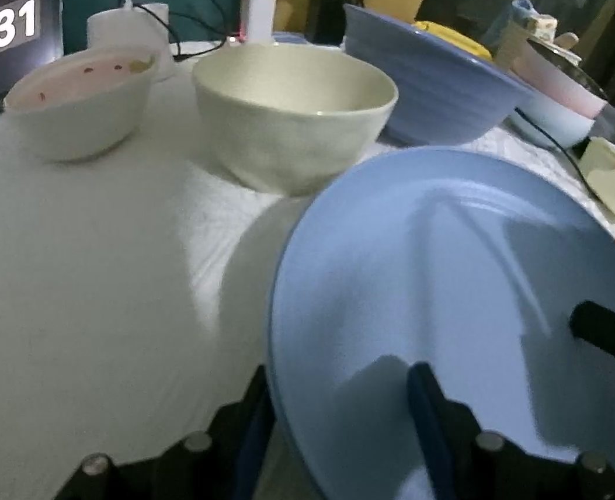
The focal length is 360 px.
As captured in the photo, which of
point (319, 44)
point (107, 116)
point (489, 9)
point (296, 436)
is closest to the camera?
point (296, 436)

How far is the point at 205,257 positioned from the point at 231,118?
0.069m

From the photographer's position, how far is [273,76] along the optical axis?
0.235 metres

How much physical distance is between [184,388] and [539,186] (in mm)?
204

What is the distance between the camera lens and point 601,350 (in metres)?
0.129

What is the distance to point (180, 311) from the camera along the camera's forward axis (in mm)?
151

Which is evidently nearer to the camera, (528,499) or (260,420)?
(528,499)

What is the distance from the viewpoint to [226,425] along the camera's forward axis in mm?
83

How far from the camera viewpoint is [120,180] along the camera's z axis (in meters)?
0.204

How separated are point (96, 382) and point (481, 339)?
0.163 meters

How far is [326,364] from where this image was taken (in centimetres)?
11.3

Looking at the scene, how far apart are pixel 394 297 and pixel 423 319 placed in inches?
0.59

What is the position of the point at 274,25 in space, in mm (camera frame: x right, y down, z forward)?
(-49, -290, 396)

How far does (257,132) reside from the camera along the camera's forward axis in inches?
6.48

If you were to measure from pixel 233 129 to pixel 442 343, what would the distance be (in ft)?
0.450

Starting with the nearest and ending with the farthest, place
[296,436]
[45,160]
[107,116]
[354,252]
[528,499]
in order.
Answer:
[528,499] → [296,436] → [354,252] → [107,116] → [45,160]

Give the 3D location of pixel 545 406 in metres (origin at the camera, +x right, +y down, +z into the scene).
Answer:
(0.101, 0.065, 0.118)

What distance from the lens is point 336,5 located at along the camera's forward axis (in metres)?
0.335

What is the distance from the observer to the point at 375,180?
0.158m

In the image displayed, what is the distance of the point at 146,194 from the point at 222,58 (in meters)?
0.098

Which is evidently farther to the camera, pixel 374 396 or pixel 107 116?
pixel 107 116

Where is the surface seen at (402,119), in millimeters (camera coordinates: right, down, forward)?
(66, -95, 240)

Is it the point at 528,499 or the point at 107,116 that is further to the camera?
the point at 107,116
